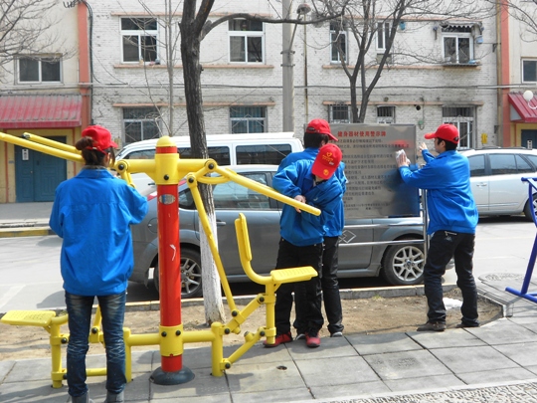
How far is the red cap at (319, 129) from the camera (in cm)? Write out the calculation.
Opposite edges: (305, 130), (337, 139)
Physical size ≈ 26.6 cm
Size in the image = √((337 − 305)² + (139 − 130)²) = 33 px
Focal length ≈ 670 px
Distance from the camera = focal length × physical size / size in the image = 670 × 26.6 / 33 = 540.1 cm
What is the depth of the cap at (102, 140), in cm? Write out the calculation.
Opposite edges: (82, 131), (117, 147)
Physical size ≈ 23.4 cm
Size in the image = √((117 − 82)² + (147 − 131)²) = 38 px
Distance from the camera = focal length × physical size / size in the image = 670 × 23.4 / 38 = 412.6 cm
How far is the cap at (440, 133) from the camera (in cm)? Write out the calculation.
Opposite edges: (424, 134), (459, 140)
Physical size ≈ 28.3 cm
Size in the image = √((459 − 424)² + (140 − 134)²) = 36 px
Distance from the camera = focal length × physical size / size in the image = 670 × 28.3 / 36 = 526.7 cm
